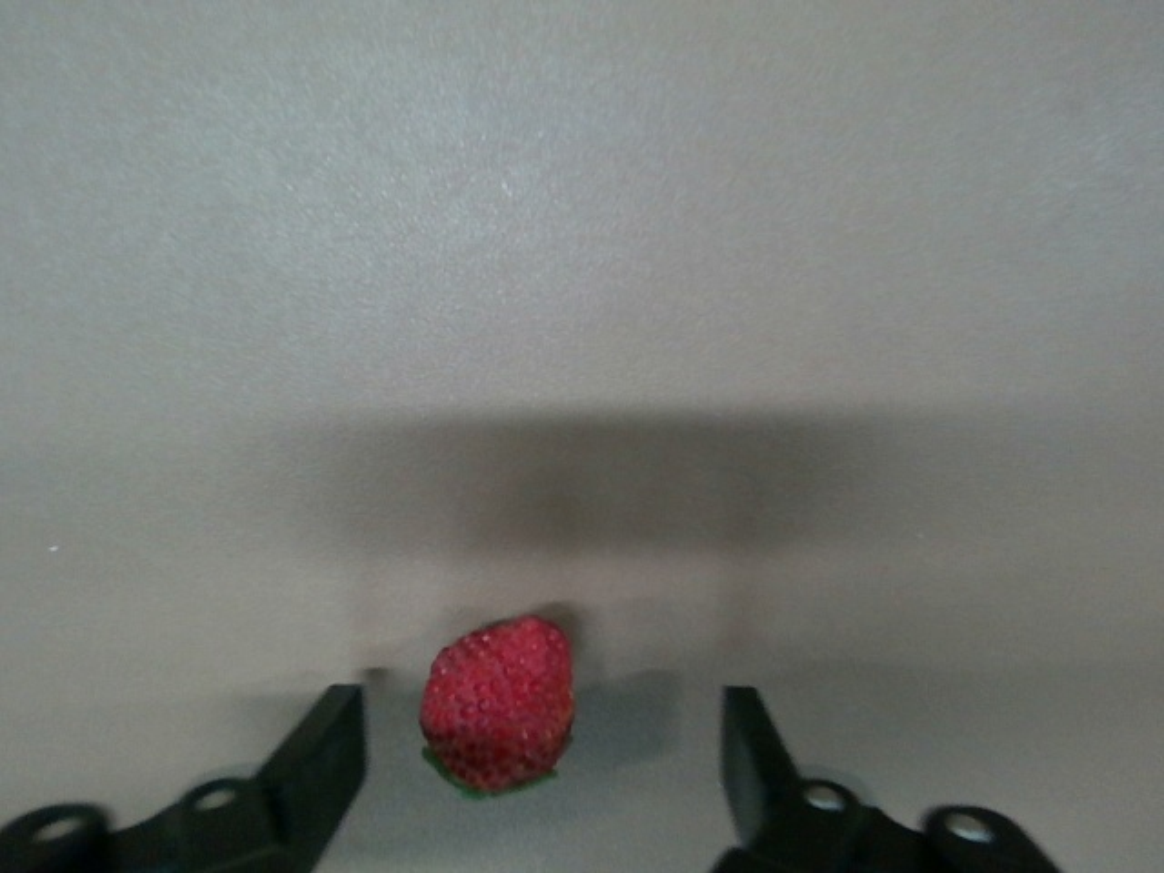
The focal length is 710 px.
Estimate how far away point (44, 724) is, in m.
0.154
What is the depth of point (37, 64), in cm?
13.4
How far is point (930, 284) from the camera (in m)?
0.148
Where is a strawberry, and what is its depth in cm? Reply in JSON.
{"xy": [499, 692], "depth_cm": 13.7}
